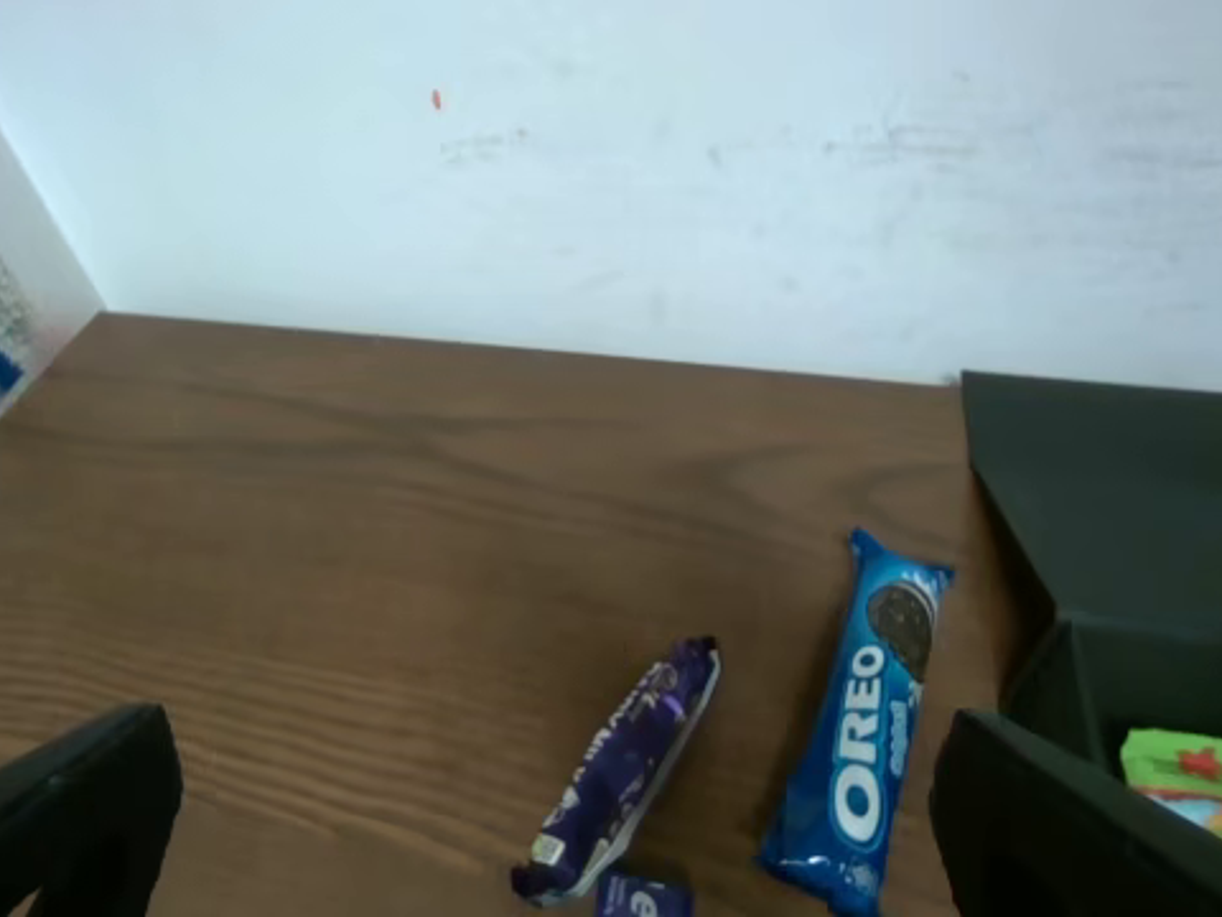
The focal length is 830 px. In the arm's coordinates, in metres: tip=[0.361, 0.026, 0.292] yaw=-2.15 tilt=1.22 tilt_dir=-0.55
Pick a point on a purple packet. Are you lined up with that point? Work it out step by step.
Purple packet: at (584, 836)
Spot straight below the gripper: below the image
Gap right in the image ≈ -0.006 m
Gap up in the image ≈ 0.084 m
Image right, in the arm's axes = (cos(yaw), sin(yaw)) = (cos(-2.15), sin(-2.15)) = (-0.547, -0.837)
Image up, in the arm's axes = (-sin(yaw), cos(yaw)) = (0.837, -0.547)
Move = gap right * image right + gap up * image up = -0.006 * (-0.547, -0.837) + 0.084 * (0.837, -0.547) = (0.074, -0.041) m
Target = tip + move = (0.361, 0.026) + (0.074, -0.041) = (0.435, -0.015) m
Distance to move = sqrt(0.074^2 + (-0.041)^2) = 0.085 m
Lined up (within 0.02 m)? 0.085 >= 0.02, so no
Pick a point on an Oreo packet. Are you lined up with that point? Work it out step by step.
Oreo packet: at (823, 854)
Spot straight below the gripper: below the image
Gap right in the image ≈ 0.091 m
Gap up in the image ≈ 0.071 m
Image right, in the arm's axes = (cos(yaw), sin(yaw)) = (cos(-2.15), sin(-2.15)) = (-0.547, -0.837)
Image up, in the arm's axes = (-sin(yaw), cos(yaw)) = (0.837, -0.547)
Move = gap right * image right + gap up * image up = 0.091 * (-0.547, -0.837) + 0.071 * (0.837, -0.547) = (0.010, -0.115) m
Target = tip + move = (0.361, 0.026) + (0.010, -0.115) = (0.371, -0.089) m
Distance to move = sqrt(0.010^2 + (-0.115)^2) = 0.115 m
Lined up (within 0.02 m)? 0.115 >= 0.02, so no
